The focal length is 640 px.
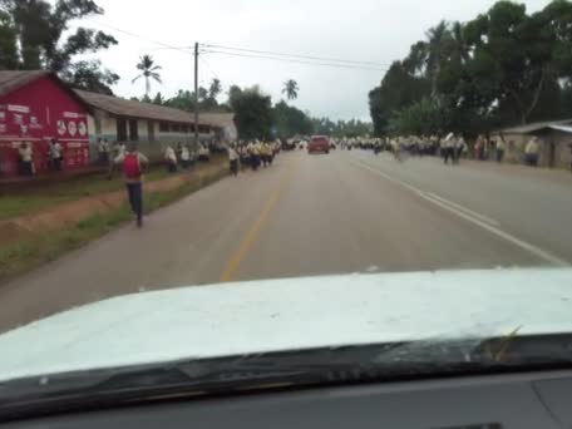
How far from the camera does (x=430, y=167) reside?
31368mm

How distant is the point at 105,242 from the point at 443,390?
10.3 m

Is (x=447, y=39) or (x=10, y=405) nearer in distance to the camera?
(x=10, y=405)

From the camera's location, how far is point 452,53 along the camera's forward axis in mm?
60588

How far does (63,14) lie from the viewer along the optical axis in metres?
49.5

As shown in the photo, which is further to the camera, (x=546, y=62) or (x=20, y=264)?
(x=546, y=62)

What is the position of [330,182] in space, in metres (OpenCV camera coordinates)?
(1.55, -1.11, 22.26)

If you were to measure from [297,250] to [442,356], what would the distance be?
7405mm

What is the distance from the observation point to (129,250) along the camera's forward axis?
413 inches

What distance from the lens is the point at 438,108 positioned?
55.2m

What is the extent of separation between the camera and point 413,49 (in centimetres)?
7859

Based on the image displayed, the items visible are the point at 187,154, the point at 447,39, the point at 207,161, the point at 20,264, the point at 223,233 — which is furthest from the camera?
the point at 447,39

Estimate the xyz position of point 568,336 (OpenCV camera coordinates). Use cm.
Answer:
(90, 39, 200)

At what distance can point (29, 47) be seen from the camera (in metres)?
48.0

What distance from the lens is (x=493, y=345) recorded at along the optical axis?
1.94m

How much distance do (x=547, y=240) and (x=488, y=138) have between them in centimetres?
3866

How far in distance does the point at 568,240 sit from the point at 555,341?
793cm

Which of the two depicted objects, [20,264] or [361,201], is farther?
[361,201]

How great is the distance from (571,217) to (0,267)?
9602 mm

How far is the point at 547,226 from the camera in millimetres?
10594

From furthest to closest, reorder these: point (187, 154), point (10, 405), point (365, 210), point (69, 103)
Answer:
point (187, 154), point (69, 103), point (365, 210), point (10, 405)

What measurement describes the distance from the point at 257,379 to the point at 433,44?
72253 mm

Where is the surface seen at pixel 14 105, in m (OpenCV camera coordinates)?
(-9.42, -3.77, 22.83)
